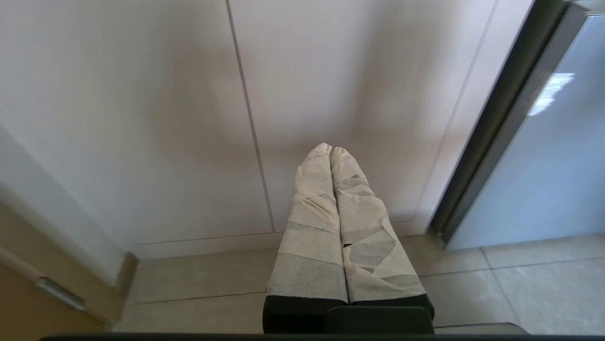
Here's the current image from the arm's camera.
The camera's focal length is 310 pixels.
Seen from the camera, point (182, 107) lies at a depth of 60 cm.
The straight-line distance between point (163, 94) and point (111, 119) is 13 cm.
In terms of distance to the camera, between point (157, 125) and point (227, 321) the larger belongs to point (227, 321).
